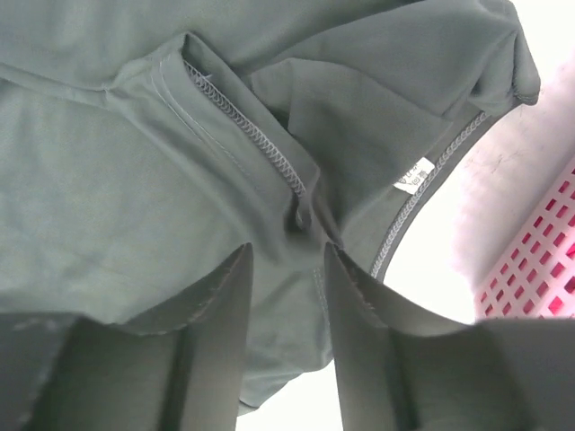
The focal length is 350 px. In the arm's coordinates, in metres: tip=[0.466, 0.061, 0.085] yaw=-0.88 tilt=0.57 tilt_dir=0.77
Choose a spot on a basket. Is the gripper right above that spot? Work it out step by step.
Basket: pixel (539, 268)
Where the gripper would land: (290, 228)
Error right in the picture: about 0.120 m
Error up in the picture: about -0.011 m
Picture right, in the arm's axes = (cos(yaw), sin(yaw)) = (cos(-0.88), sin(-0.88)) = (0.637, -0.771)
Picture up, in the arm's axes = (-sin(yaw), cos(yaw)) = (0.771, 0.637)
Move = error right * picture right + error up * picture up = 0.120 * (0.637, -0.771) + (-0.011) * (0.771, 0.637) = (0.068, -0.100) m
Target = tip + move = (0.466, 0.061) + (0.068, -0.100) = (0.534, -0.039) m
Length of the move = sqrt(0.068^2 + (-0.100)^2) = 0.121 m
Lined up (within 0.02 m)? 0.121 >= 0.02, so no
